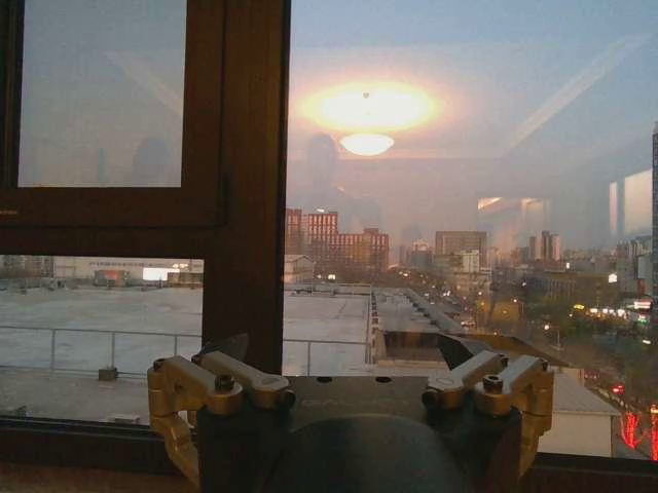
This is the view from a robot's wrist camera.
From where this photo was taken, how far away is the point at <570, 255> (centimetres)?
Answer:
I'd say 56.1 centimetres.
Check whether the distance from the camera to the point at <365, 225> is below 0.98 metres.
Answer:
Yes
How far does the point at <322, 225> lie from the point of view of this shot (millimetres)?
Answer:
566 millimetres.
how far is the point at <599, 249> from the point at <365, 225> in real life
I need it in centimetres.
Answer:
They're about 32.8 centimetres apart.
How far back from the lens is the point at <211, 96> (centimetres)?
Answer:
Estimated at 51.2 centimetres.
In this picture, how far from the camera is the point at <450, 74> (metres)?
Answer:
0.549 metres, roughly.
